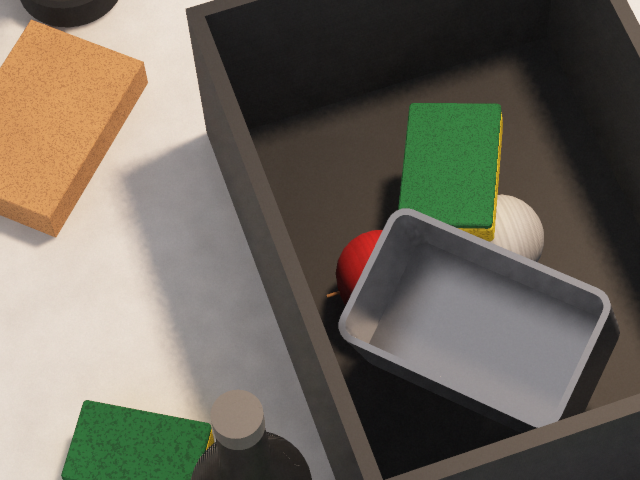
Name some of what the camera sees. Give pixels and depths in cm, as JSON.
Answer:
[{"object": "bin", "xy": [479, 323], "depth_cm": 132.3}]

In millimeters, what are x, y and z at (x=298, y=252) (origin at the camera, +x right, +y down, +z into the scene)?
(-17, 10, 1436)

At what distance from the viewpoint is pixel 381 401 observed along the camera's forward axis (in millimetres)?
1374

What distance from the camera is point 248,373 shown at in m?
1.392

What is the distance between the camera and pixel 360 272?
135.0 centimetres

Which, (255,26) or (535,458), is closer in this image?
(535,458)

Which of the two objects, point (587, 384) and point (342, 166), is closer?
point (587, 384)

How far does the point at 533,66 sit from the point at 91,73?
0.356 m

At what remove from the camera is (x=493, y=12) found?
4.804 ft

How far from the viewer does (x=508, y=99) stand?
1495 millimetres

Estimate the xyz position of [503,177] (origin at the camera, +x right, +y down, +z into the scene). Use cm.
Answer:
(14.4, -4.9, 146.1)

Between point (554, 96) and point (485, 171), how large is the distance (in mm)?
166

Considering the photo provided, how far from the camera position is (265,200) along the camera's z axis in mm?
1266

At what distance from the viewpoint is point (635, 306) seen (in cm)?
140.3

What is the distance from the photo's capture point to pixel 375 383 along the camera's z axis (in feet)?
4.531

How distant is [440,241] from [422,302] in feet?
0.163

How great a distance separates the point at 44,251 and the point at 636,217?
1.507ft
